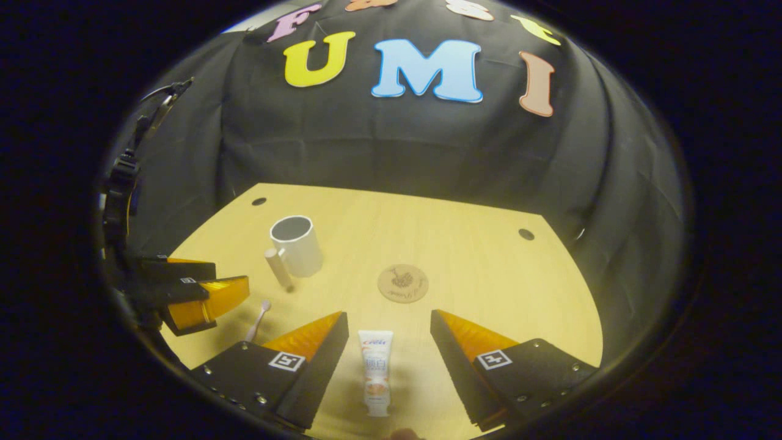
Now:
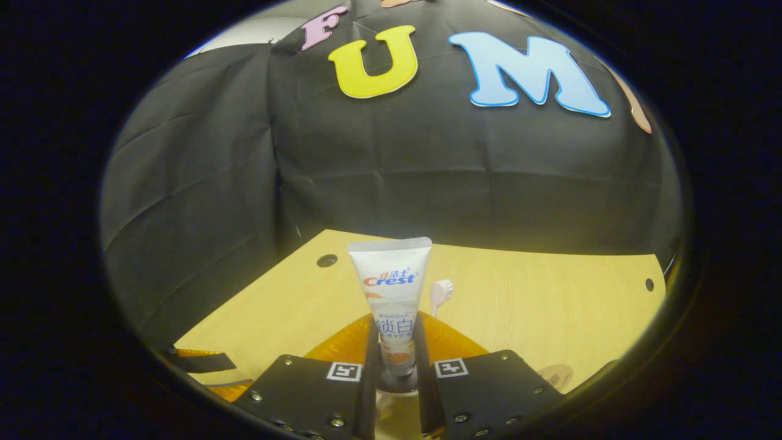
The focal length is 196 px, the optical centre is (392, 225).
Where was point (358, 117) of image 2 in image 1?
[293, 100]
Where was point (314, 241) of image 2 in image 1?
[250, 190]
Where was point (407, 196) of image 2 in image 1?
[318, 156]
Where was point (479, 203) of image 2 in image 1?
[367, 160]
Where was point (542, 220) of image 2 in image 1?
[413, 173]
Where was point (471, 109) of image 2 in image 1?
[371, 98]
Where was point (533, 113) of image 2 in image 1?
[414, 101]
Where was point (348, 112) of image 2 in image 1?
[287, 96]
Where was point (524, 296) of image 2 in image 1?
[385, 214]
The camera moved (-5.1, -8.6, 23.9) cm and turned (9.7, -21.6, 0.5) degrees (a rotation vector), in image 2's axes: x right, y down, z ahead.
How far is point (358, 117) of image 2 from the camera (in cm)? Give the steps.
Same point in image 1: (293, 100)
Lens distortion: too large to triangulate
Depth by eye ≈ 51.4 cm
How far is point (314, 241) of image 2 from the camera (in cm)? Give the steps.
Same point in image 1: (250, 190)
Lens distortion: too large to triangulate
Depth by eye ≈ 59.6 cm
